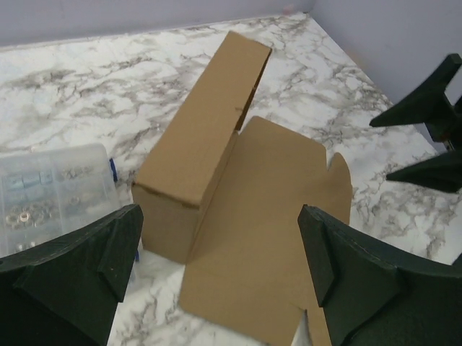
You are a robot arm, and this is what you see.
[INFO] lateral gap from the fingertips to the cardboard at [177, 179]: left 0.04 m
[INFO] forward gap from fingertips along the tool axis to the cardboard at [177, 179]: 0.07 m
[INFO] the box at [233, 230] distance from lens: 0.43 m
